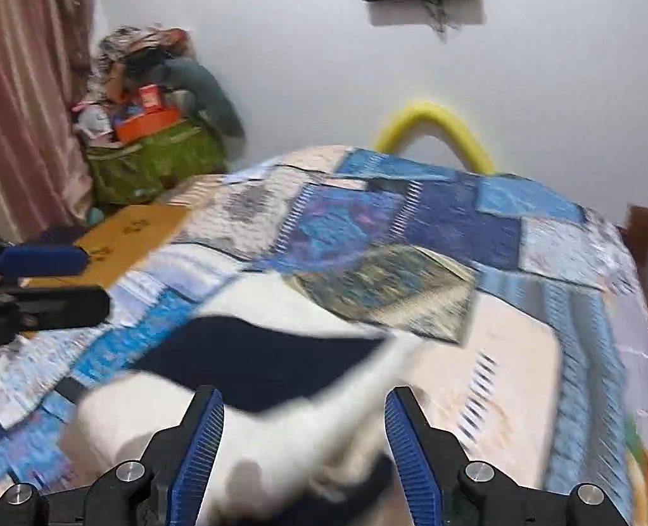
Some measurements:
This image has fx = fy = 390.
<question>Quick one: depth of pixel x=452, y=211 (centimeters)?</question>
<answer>63.2</answer>
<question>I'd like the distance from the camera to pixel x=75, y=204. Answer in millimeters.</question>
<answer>1660</answer>
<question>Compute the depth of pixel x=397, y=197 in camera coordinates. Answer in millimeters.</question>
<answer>695</answer>
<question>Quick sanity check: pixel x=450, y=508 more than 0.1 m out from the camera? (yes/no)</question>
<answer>no</answer>
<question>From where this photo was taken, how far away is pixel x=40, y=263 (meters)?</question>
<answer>0.179</answer>
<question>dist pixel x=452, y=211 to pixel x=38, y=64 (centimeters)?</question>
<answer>201.4</answer>
